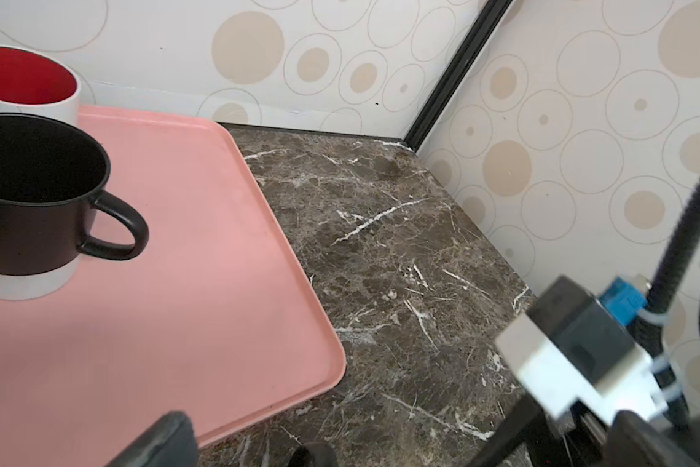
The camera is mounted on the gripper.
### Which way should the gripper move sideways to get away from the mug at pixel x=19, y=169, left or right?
right

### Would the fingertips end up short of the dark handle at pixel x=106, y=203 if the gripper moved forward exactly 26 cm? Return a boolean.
false

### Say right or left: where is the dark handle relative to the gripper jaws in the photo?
left

